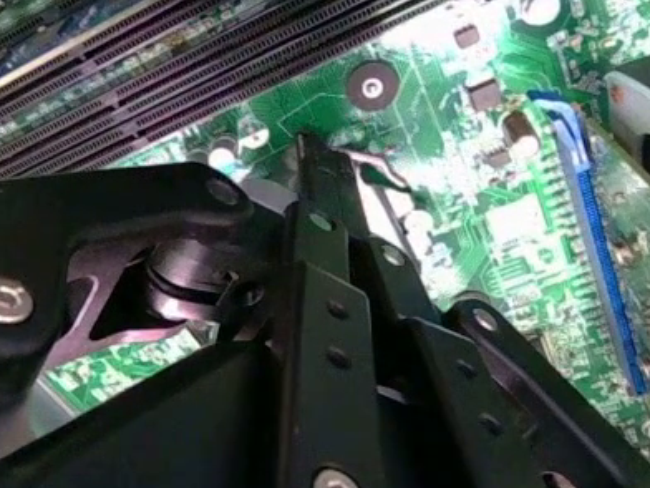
> Determine the distance from the spot at pixel x=0, y=68 to the green motherboard near x=466, y=103. Answer in centimetres.
10.1 centimetres
> How far into the scene is the green motherboard near x=466, y=103, counting from the camera in centimetres?
15.5 centimetres
> Is the separation between the spot at pixel x=60, y=83 and the camera under 24 centimetres?
Yes
> Please compare the spot at pixel x=332, y=171 and the spot at pixel x=647, y=468 and say which is nearer to the camera.
The spot at pixel x=647, y=468
> What is the distance between the camera and the spot at pixel x=649, y=171 in centimetres?
13.1 centimetres
> i need the depth for the spot at pixel x=77, y=487
Answer in centimetres.
5.8 centimetres
> Any idea how far the spot at pixel x=77, y=487 is from the spot at pixel x=649, y=171 in centimetres?
11.7 centimetres
> Estimate the distance from the camera to the spot at pixel x=0, y=68. Answer in centimetres.
11.3 centimetres
